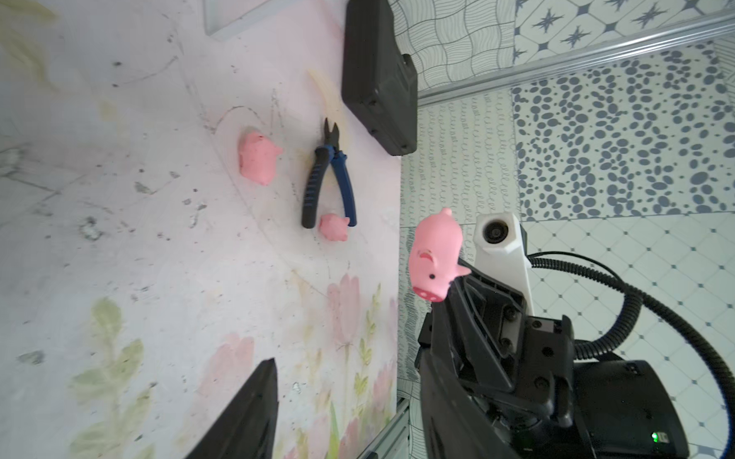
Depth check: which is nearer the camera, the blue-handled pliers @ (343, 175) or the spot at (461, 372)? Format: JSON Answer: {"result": "spot at (461, 372)"}
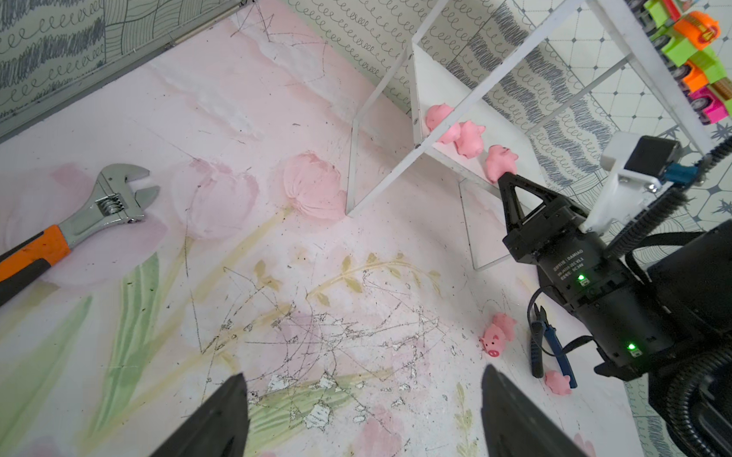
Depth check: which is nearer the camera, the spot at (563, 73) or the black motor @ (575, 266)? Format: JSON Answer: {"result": "black motor @ (575, 266)"}
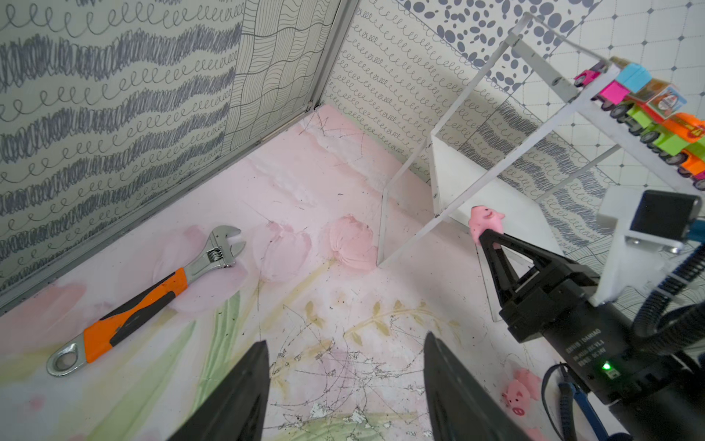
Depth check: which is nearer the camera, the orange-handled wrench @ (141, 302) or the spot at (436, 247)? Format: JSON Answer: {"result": "orange-handled wrench @ (141, 302)"}
